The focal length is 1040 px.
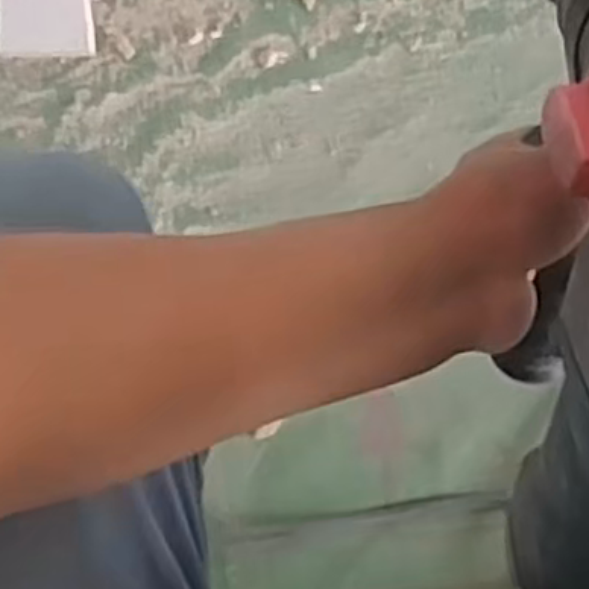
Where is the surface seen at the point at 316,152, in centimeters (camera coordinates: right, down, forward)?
(1.6, -10.3, 75.3)

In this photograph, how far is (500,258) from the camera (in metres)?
0.380

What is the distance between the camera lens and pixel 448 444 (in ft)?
2.507

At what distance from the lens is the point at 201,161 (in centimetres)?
74.3

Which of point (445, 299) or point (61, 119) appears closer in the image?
point (445, 299)

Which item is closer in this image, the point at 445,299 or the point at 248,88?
the point at 445,299

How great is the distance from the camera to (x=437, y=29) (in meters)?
0.769

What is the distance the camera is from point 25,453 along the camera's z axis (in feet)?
0.950

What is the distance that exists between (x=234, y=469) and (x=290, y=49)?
0.305 m

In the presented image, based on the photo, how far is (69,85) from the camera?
73.0 centimetres

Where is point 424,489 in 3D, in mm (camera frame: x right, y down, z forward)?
(93, 139, 751)

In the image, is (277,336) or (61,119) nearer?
(277,336)

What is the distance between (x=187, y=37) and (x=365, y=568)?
1.339 ft

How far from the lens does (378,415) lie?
2.446ft

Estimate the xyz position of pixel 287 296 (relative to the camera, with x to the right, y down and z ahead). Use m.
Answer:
(-0.002, 0.001, 0.342)

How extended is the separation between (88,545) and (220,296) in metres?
0.118

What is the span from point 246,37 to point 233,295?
0.463m

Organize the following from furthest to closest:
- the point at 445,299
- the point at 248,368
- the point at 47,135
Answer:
the point at 47,135 > the point at 445,299 > the point at 248,368

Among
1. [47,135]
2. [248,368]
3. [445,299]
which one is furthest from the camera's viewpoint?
[47,135]

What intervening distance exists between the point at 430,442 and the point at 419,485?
3.2cm

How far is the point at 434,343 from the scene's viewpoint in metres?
0.380

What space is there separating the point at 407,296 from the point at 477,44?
457mm

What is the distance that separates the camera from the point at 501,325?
1.284ft
